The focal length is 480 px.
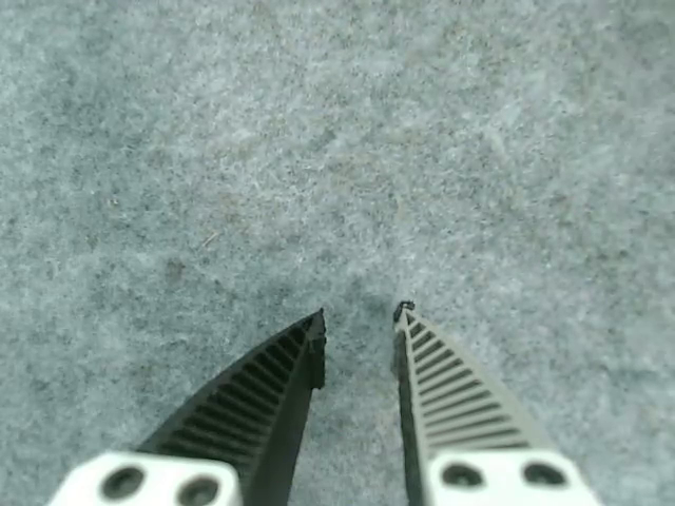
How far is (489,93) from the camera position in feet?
0.43

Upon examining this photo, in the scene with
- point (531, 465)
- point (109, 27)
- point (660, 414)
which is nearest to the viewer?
point (531, 465)

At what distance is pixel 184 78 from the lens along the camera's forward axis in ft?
0.46

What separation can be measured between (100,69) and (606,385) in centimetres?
16.6

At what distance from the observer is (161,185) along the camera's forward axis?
139mm

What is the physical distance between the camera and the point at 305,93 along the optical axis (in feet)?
0.45

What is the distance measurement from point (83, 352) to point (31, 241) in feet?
0.12

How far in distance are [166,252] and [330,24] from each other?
80mm

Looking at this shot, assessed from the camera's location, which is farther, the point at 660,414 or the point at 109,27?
the point at 109,27

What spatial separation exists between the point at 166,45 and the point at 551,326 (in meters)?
0.13

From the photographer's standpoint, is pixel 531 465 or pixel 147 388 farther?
pixel 147 388

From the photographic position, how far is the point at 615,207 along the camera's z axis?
124 millimetres

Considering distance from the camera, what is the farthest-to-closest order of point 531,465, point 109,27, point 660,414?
point 109,27, point 660,414, point 531,465

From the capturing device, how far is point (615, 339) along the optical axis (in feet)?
0.40

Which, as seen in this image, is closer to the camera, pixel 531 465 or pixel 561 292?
pixel 531 465

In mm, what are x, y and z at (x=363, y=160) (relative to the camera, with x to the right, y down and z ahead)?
(7, -26, 133)

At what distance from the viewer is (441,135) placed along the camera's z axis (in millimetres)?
131

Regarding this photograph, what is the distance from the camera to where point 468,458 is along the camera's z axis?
6.6cm

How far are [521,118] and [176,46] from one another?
101 mm

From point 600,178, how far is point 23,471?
0.587 ft

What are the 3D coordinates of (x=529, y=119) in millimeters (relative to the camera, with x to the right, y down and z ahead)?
(52, -36, 128)

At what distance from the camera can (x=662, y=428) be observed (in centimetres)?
11.8

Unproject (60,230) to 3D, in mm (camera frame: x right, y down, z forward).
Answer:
(-81, -6, 141)
